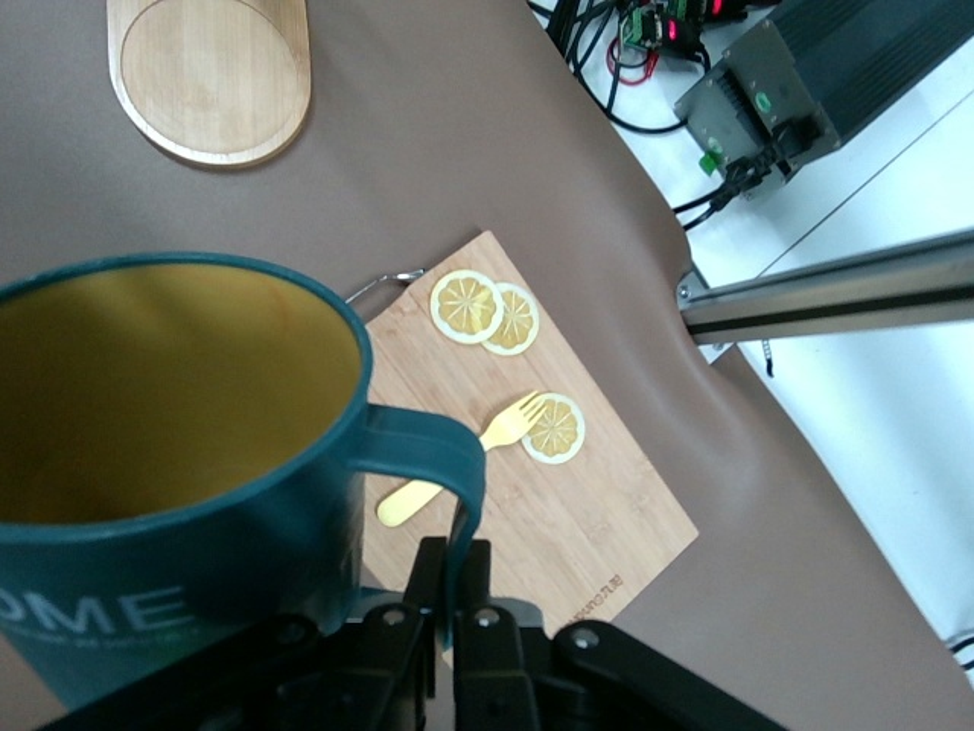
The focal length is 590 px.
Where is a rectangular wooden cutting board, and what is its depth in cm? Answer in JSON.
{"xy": [586, 529], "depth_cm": 50.1}
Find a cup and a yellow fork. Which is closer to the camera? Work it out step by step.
Cup: pixel (190, 430), depth: about 15.5 cm
Yellow fork: pixel (509, 427), depth: about 47.1 cm
Depths: 15.5 < 47.1
Closer: cup
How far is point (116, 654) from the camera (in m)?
0.099
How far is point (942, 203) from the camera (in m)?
0.661
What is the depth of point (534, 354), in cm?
48.9
